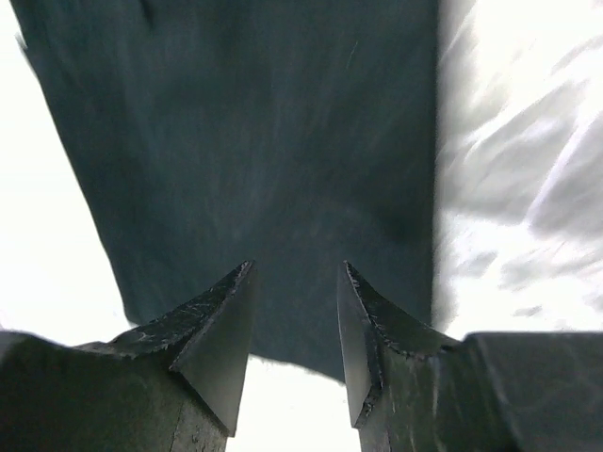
Compare the depth of the spot at pixel (362, 42) and the spot at pixel (264, 172); which is closer to the camera?
A: the spot at pixel (264, 172)
B: the spot at pixel (362, 42)
B
